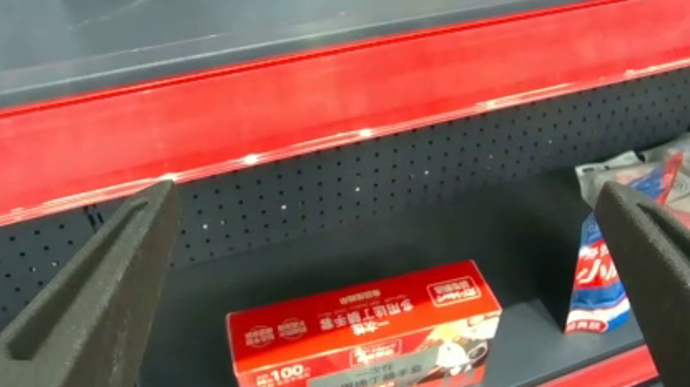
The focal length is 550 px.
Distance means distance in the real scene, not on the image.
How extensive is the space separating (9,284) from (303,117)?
542mm

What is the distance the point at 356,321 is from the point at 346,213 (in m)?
0.268

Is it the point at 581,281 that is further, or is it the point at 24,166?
the point at 581,281

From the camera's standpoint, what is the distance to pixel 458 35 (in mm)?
232

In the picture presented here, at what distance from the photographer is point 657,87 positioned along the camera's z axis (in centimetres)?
78.0

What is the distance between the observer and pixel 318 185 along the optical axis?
0.685 m

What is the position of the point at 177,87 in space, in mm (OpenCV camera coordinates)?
(-62, -39, 203)

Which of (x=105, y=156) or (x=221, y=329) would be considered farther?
(x=221, y=329)

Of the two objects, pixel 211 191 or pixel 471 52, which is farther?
pixel 211 191

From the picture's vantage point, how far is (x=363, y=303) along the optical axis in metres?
0.484

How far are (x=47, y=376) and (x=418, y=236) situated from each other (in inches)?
25.80

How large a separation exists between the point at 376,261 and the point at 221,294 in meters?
0.195

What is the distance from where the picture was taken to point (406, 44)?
226 millimetres

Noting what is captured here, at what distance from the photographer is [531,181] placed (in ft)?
2.580

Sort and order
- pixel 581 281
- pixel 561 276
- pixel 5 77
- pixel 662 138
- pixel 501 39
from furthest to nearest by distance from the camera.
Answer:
pixel 662 138
pixel 561 276
pixel 581 281
pixel 501 39
pixel 5 77

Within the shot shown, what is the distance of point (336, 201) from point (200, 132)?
0.501 meters

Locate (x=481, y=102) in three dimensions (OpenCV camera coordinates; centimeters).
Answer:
(6.1, -4.0, 24.3)

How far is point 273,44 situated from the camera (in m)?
0.211

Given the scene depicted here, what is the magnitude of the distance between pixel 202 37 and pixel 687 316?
189mm

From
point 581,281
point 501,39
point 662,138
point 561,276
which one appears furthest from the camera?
point 662,138

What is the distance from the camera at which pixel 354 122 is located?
0.229 meters

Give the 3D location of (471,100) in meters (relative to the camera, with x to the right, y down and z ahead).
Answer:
(0.056, -0.041, 0.242)

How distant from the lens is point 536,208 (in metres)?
0.745
